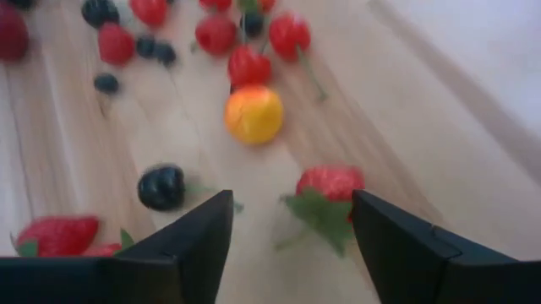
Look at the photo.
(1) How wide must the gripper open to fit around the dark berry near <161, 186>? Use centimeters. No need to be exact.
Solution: 2 centimeters
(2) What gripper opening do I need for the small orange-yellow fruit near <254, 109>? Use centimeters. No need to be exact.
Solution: 3 centimeters
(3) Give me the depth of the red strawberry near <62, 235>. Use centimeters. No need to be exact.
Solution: 14 centimeters
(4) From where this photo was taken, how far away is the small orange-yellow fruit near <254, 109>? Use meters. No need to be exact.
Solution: 0.13 meters
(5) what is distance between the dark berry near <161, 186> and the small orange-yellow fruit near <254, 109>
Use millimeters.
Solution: 61 millimeters
